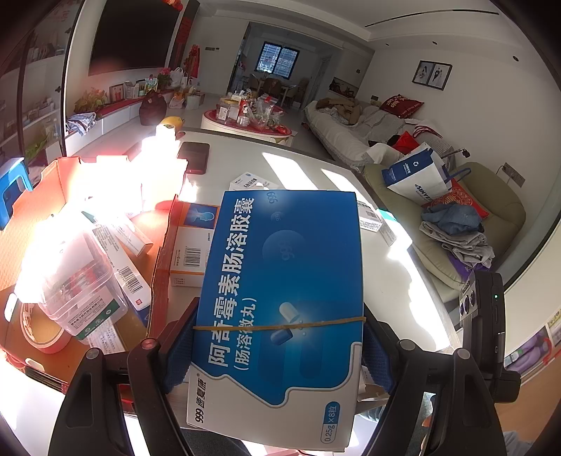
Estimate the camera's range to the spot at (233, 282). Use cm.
9.9 centimetres
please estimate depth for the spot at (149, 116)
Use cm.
186.0 centimetres
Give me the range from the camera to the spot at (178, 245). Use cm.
24.1 centimetres
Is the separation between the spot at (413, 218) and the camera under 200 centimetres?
yes
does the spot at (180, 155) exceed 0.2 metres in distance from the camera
yes
